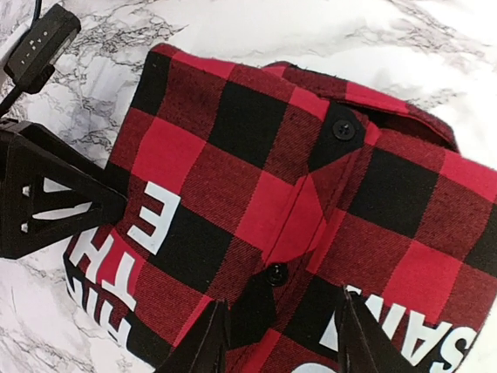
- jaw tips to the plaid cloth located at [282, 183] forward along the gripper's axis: 74 mm
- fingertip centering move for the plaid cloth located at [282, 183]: Right: 5 mm, up: 9 mm
